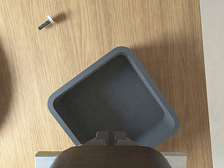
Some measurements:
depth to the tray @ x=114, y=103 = 27.2 cm.
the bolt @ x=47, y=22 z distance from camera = 25.5 cm.
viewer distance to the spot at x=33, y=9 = 26.2 cm.
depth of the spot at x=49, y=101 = 22.7 cm.
